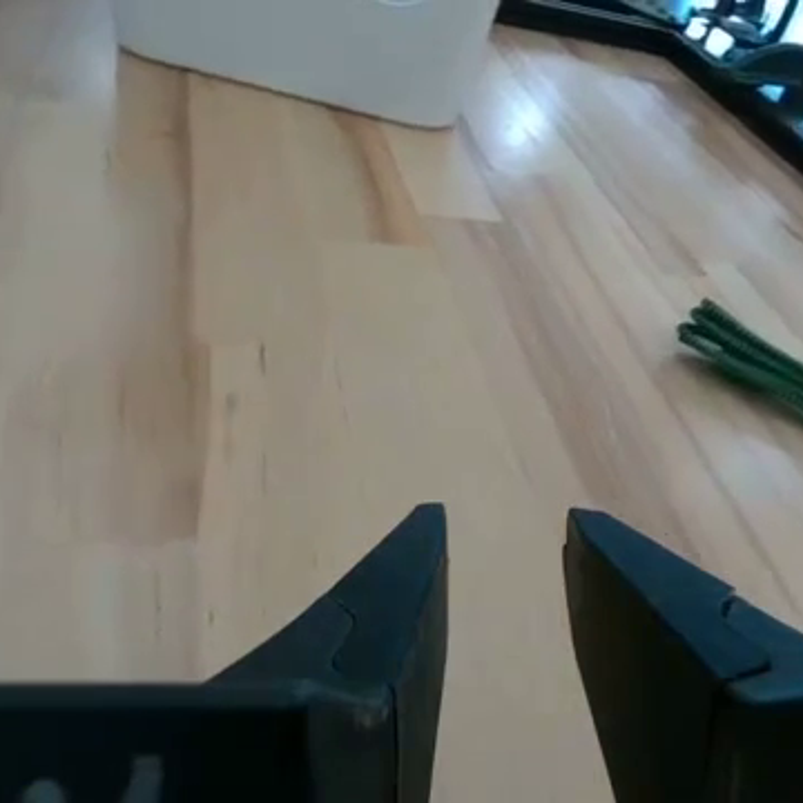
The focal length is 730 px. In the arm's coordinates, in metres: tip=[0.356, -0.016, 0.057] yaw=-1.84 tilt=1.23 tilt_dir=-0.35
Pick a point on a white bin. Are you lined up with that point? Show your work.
White bin: pixel (378, 56)
Going straight down, the gripper lands at: (416, 737)
Error right in the image ≈ -0.040 m
Error up in the image ≈ 0.296 m
Image right, in the arm's axes = (cos(yaw), sin(yaw)) = (cos(-1.84), sin(-1.84)) = (-0.266, -0.964)
Image up, in the arm's axes = (-sin(yaw), cos(yaw)) = (0.964, -0.266)
Move = error right * image right + error up * image up = -0.040 * (-0.266, -0.964) + 0.296 * (0.964, -0.266) = (0.296, -0.040) m
Target = tip + move = (0.356, -0.016) + (0.296, -0.040) = (0.652, -0.056) m
Distance to move = sqrt(0.296^2 + (-0.040)^2) = 0.299 m
Lined up (within 0.02 m)? 0.299 >= 0.02, so no
